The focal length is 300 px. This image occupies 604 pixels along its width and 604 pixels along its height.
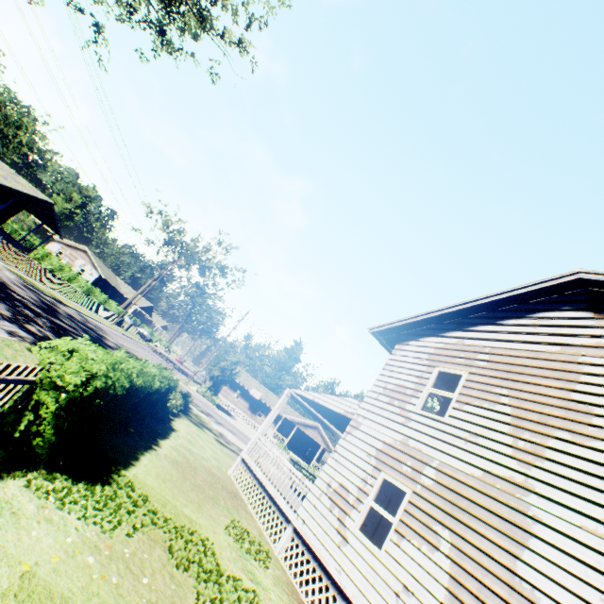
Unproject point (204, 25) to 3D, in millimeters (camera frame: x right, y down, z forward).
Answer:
(-5509, -15568, 17031)

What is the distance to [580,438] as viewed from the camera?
585 centimetres

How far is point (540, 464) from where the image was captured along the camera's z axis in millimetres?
5992

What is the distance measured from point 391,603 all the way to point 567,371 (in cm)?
621

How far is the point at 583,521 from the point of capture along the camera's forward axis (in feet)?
16.6

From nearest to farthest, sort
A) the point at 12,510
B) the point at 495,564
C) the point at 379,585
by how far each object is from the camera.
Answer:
the point at 12,510, the point at 495,564, the point at 379,585

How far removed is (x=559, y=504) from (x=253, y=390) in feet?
155

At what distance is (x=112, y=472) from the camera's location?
6375 mm

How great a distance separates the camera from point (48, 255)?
144ft

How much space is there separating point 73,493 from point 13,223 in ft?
181

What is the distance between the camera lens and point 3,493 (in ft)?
13.2

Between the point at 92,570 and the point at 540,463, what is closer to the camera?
the point at 92,570

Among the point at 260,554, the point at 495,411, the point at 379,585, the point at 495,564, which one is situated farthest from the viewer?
the point at 260,554

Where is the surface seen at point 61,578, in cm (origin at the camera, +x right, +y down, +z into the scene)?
(-280, 322, 352)

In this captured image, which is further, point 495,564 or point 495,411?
point 495,411

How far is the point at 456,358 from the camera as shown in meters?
9.18

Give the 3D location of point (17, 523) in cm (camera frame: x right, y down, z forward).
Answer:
(-354, 276, 376)

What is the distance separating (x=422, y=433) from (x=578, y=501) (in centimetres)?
333

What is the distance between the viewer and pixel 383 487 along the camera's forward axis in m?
10.7

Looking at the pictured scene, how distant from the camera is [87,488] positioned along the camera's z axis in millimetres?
5289

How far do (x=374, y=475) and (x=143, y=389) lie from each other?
261 inches

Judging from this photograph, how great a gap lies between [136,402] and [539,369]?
10479mm

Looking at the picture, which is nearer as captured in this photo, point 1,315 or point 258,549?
point 258,549
